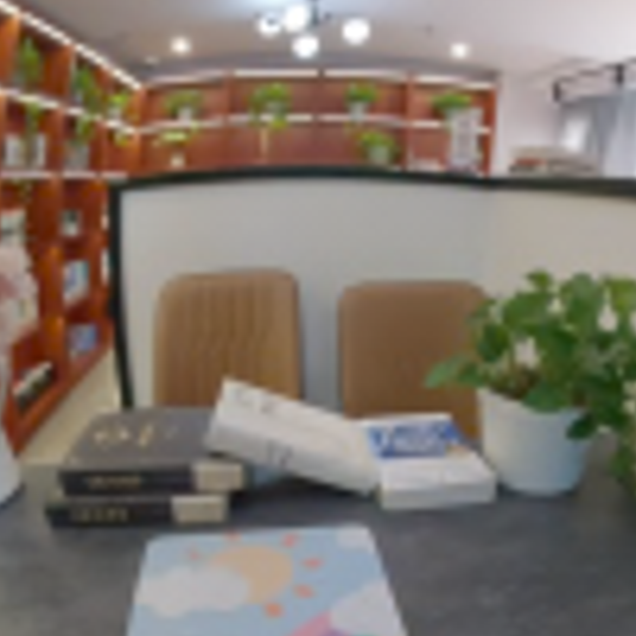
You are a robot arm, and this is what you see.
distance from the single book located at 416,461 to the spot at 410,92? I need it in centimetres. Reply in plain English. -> It comes to 459.2 cm.
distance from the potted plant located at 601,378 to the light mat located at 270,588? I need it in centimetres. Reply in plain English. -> It comes to 40.9 cm.
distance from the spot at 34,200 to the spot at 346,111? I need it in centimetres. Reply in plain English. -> It comes to 278.0 cm.
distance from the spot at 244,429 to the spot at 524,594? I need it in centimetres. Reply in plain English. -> It comes to 35.5 cm.
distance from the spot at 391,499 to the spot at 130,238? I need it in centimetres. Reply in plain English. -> It comes to 128.9 cm.
